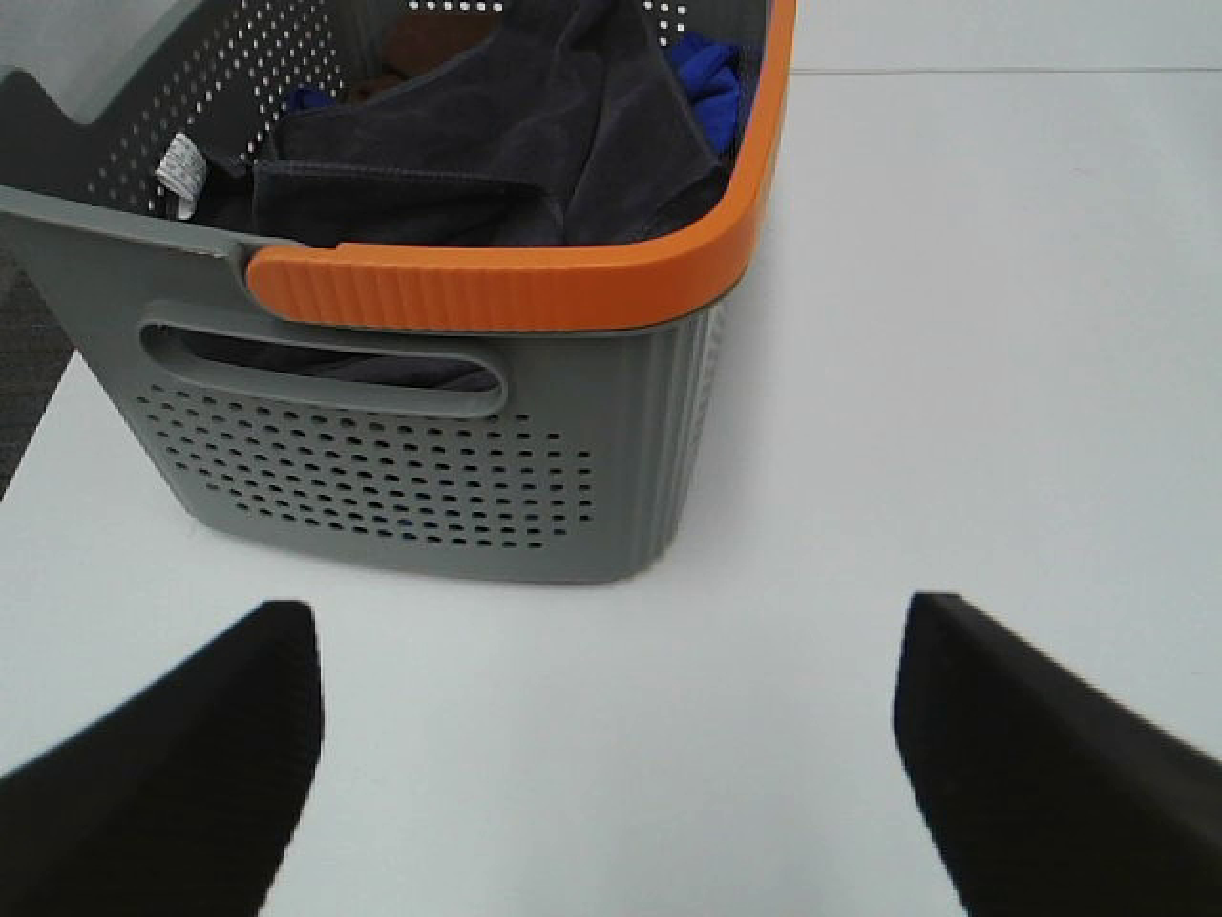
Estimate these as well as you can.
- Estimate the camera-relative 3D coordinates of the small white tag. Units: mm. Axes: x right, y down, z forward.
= (-183, -106, 408)
